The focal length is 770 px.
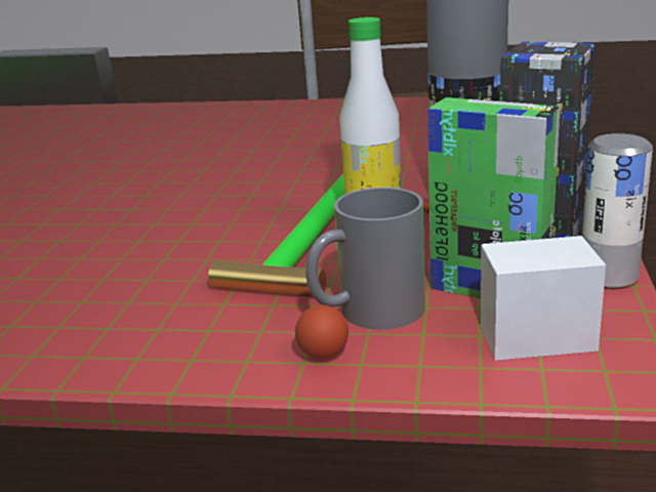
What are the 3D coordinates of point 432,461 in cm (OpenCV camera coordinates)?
(19.4, 40.2, 143.0)

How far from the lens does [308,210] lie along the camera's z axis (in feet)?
3.04

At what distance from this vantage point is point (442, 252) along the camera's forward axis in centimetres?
70.1

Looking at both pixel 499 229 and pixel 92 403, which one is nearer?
pixel 92 403

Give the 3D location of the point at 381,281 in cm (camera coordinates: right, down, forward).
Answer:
(4.5, 3.0, 64.4)

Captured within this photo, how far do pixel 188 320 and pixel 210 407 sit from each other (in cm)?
13.5

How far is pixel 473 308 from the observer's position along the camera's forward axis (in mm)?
686

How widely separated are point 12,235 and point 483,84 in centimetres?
56.8

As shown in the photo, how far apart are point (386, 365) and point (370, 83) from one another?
0.944 ft

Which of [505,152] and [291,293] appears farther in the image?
[291,293]

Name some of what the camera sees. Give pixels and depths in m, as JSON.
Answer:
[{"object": "can", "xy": [617, 204], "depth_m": 0.659}, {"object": "box", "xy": [487, 182], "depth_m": 0.649}, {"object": "bottle", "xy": [369, 115], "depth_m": 0.752}, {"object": "hammer", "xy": [283, 258], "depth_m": 0.754}]

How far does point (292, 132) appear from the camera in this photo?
1.23 metres

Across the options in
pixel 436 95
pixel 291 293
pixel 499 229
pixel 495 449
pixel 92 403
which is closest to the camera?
pixel 92 403

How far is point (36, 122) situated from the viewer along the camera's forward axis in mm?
1400

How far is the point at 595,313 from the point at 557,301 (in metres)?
0.03

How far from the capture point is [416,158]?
1075 millimetres

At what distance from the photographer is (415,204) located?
0.67m

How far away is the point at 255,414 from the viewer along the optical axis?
0.58m
